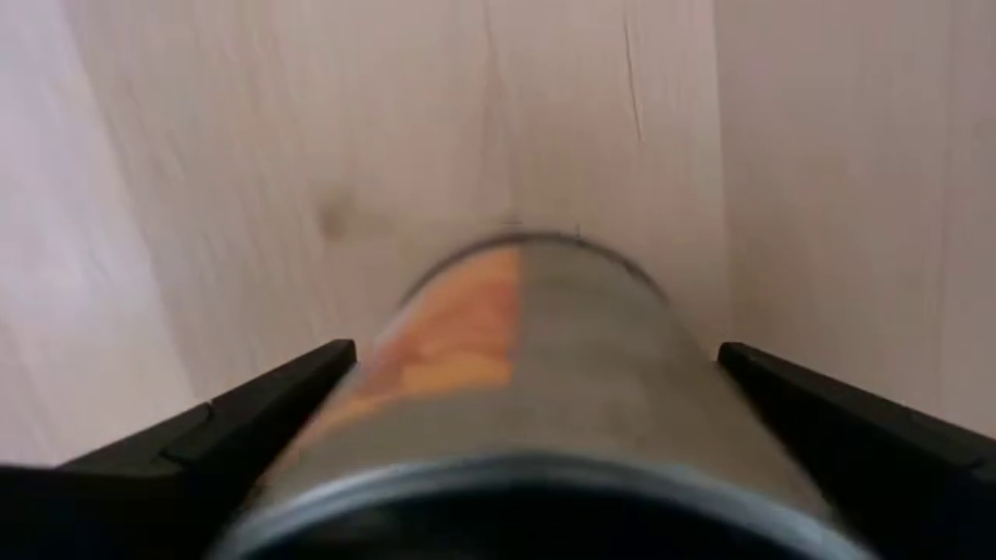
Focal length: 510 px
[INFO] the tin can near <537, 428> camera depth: 5.6 cm
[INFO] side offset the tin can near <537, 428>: 0.6 cm to the left
